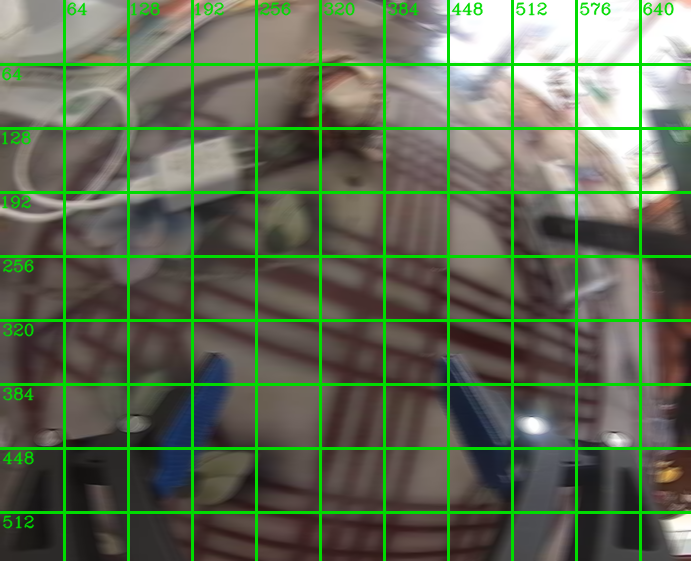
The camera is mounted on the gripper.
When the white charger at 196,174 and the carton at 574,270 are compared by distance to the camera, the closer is the white charger.
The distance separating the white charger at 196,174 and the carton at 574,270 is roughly 25.5 cm.
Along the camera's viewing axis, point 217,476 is 11.9 cm out.
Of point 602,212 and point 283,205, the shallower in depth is point 283,205.
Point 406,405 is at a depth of 15.9 cm.
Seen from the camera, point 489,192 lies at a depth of 24.3 cm.
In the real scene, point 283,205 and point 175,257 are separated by 6.7 cm, point to point.
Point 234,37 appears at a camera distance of 22.7 cm.
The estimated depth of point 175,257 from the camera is 14.8 cm.
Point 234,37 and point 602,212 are 47.7 cm apart.
